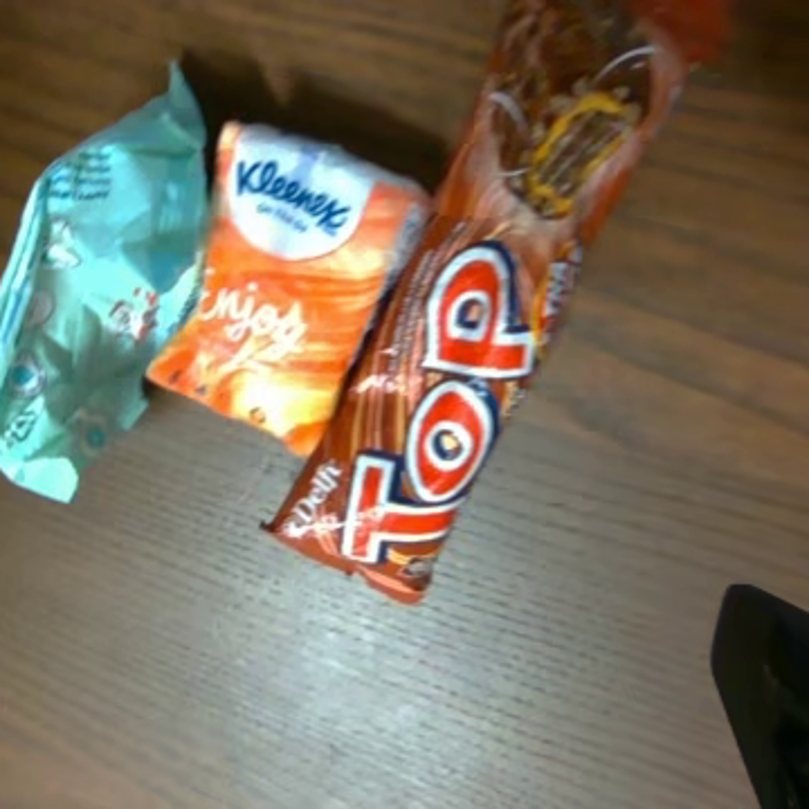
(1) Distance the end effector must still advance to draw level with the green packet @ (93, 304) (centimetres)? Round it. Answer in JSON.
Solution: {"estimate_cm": 11}
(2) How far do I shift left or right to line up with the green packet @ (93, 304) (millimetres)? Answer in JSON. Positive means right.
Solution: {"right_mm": -60}
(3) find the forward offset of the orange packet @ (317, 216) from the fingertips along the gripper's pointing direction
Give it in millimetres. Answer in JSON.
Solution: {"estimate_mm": 104}
